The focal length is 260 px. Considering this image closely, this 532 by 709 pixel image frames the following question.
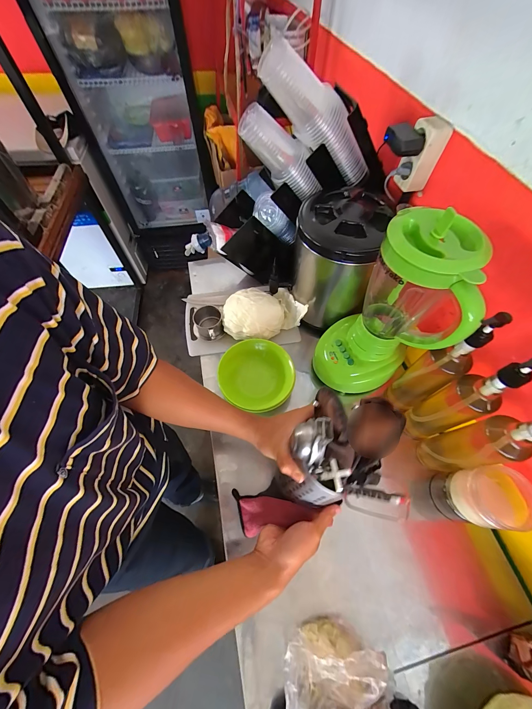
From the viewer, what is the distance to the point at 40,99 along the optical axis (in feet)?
3.36

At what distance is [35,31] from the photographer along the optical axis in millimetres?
867

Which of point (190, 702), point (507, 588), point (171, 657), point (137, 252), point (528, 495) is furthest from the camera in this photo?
point (137, 252)

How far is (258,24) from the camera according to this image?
923 mm

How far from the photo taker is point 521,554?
450 millimetres

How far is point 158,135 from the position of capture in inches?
53.69

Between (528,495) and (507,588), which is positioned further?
(507,588)

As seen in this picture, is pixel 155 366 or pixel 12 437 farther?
pixel 155 366

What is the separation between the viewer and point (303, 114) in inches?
19.07

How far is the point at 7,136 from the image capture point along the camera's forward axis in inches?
40.12

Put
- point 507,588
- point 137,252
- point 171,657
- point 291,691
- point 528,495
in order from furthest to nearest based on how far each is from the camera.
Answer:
point 137,252 > point 507,588 > point 528,495 > point 291,691 > point 171,657

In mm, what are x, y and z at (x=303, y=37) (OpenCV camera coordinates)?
(120, -1026, 838)

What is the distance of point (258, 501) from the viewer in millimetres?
455

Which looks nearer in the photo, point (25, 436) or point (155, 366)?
point (25, 436)

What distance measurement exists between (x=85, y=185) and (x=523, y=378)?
1671 mm

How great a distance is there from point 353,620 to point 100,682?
0.39 m

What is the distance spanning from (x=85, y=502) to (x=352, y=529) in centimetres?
45.9

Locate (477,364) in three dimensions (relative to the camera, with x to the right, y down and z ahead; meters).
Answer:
(0.389, 0.018, 0.476)

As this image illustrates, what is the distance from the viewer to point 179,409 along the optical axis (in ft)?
1.42

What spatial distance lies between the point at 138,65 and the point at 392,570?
1.86 meters

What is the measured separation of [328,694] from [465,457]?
0.40 meters

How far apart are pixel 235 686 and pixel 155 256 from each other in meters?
2.07

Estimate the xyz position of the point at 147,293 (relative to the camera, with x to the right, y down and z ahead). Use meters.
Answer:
(-0.844, -0.434, 1.849)
